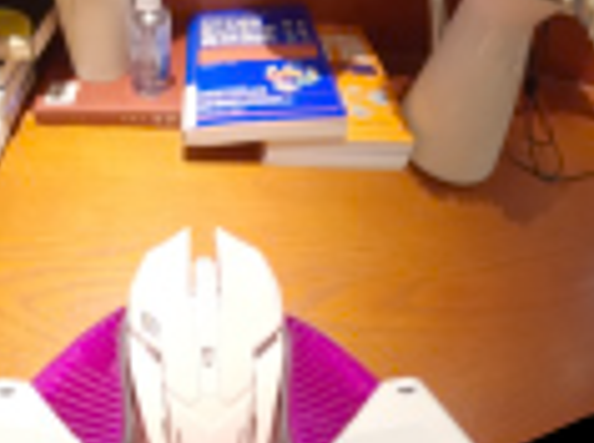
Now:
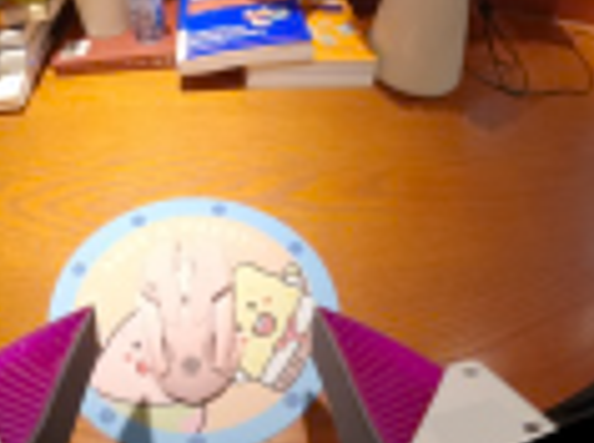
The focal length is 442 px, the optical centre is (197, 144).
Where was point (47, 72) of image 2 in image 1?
[27, 118]
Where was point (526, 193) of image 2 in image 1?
[553, 301]
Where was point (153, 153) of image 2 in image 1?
[149, 243]
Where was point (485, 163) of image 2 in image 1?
[517, 267]
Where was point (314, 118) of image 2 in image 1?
[339, 208]
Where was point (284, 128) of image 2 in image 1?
[305, 220]
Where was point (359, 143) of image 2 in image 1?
[389, 243]
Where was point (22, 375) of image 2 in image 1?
on the gripper
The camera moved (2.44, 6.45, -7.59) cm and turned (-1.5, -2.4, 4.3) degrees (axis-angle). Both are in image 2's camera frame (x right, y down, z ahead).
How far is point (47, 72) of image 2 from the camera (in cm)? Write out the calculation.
In image 1: (27, 118)
Lens distortion: too large to triangulate
Estimated depth ≈ 54.3 cm
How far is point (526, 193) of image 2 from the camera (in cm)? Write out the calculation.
In image 1: (553, 301)
Lens distortion: too large to triangulate
Estimated depth ≈ 35.2 cm
